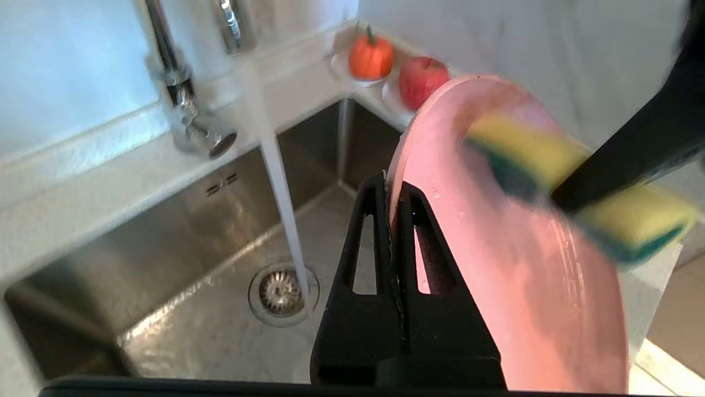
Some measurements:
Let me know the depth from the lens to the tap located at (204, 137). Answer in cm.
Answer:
40.4 cm
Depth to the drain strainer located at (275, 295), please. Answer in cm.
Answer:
62.9 cm
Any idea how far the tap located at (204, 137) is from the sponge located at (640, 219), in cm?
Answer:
39.3 cm
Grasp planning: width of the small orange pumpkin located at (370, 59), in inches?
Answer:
2.8 in
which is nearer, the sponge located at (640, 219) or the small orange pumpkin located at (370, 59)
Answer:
The sponge
